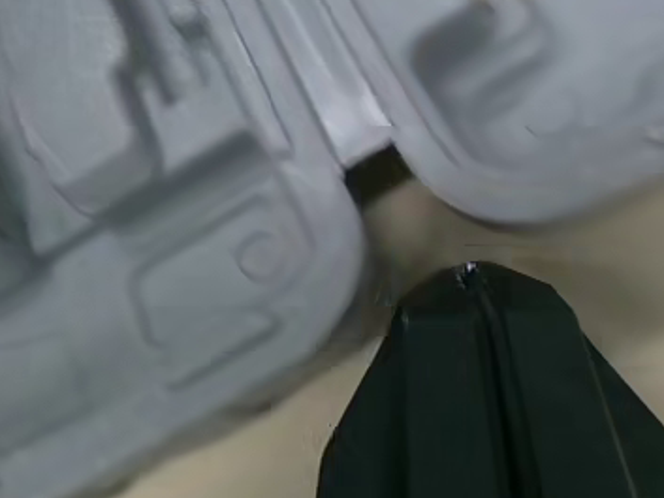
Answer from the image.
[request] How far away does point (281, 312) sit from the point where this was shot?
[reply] Around 88 millimetres.
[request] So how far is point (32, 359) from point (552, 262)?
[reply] Around 78 millimetres.
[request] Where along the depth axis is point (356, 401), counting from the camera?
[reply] Around 74 millimetres.
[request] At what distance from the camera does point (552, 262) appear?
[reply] Around 101 millimetres.
